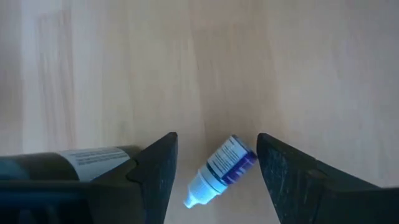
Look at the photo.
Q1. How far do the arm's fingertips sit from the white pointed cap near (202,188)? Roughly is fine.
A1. 0.02 m.

